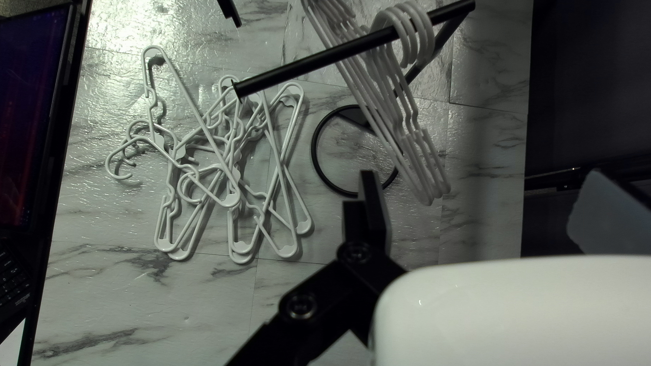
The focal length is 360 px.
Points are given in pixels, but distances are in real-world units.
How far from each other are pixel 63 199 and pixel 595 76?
939 millimetres

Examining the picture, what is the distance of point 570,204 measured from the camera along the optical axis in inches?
27.27

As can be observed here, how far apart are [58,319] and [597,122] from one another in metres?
0.959

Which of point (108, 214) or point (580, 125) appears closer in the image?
point (108, 214)

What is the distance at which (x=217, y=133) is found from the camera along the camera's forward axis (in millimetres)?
588

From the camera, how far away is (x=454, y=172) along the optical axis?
648mm

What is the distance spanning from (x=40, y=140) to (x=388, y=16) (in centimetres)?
56.1

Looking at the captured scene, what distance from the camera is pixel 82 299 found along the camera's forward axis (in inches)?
21.40

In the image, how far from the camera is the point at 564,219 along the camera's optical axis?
70.5 cm

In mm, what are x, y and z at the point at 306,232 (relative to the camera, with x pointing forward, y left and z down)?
(598, 34, 76)

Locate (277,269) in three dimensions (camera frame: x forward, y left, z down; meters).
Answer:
(0.589, 0.081, 0.135)

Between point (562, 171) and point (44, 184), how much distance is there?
925mm

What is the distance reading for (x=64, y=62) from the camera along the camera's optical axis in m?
0.561

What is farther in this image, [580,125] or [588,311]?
[580,125]

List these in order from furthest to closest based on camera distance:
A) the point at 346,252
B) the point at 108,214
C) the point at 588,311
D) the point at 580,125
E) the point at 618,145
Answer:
the point at 580,125 → the point at 618,145 → the point at 108,214 → the point at 346,252 → the point at 588,311

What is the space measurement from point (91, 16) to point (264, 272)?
0.496 meters

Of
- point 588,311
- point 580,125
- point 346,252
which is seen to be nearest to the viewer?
point 588,311

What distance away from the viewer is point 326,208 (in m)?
0.609

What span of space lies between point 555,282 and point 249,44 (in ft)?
2.055

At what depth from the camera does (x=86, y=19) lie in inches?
22.84

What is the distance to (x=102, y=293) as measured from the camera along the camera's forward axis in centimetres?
54.8

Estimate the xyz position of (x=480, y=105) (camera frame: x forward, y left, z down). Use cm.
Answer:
(66.6, -28.4, -15.0)
